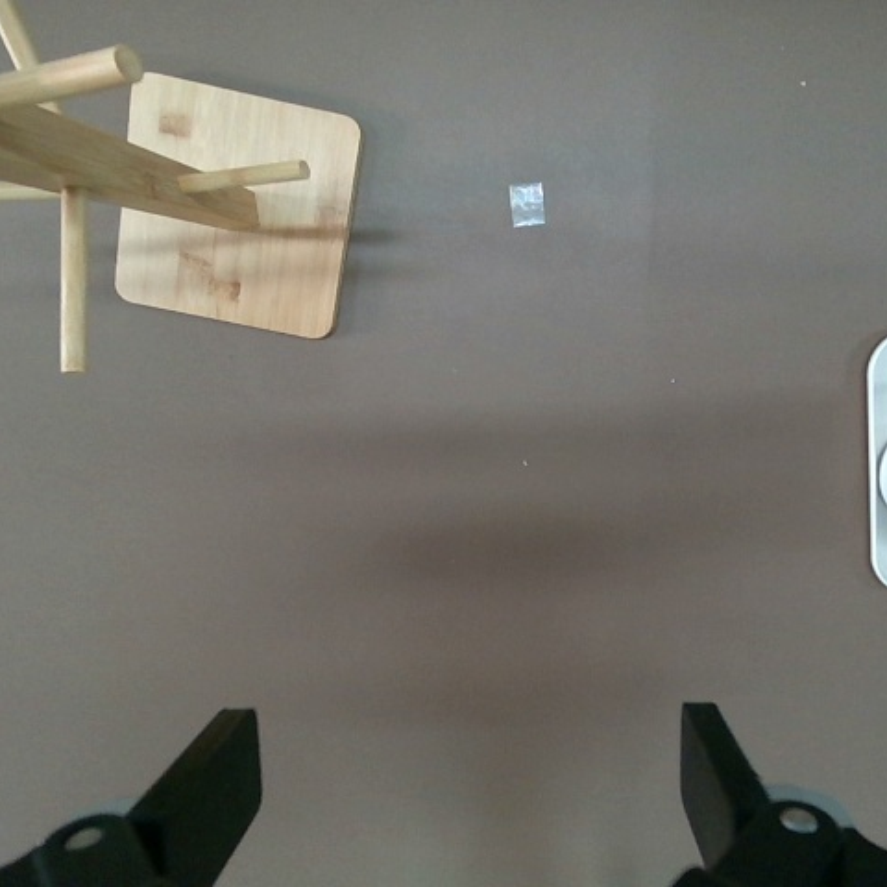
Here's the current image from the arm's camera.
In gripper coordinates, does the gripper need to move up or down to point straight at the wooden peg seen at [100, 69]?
Move up.

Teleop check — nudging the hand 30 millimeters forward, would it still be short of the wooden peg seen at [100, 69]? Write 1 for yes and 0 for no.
1

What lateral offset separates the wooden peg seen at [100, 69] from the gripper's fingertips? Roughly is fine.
108 millimeters to the left, roughly.

